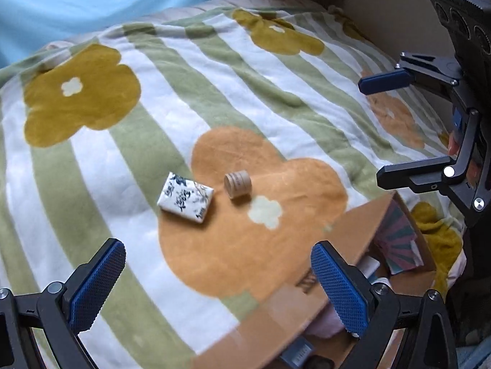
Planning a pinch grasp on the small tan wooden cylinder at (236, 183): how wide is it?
around 3.7 centimetres

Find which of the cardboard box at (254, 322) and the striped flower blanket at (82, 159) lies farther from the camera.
the striped flower blanket

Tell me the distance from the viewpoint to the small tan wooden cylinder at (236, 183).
around 30.0 centimetres

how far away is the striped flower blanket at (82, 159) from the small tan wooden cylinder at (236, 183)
around 22.8 centimetres

